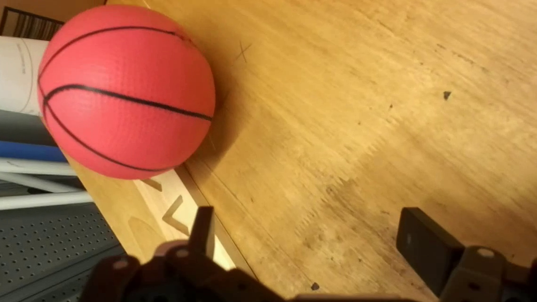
1. How wide do my fingers need to spread to hold the ball (metres)?
0.109 metres
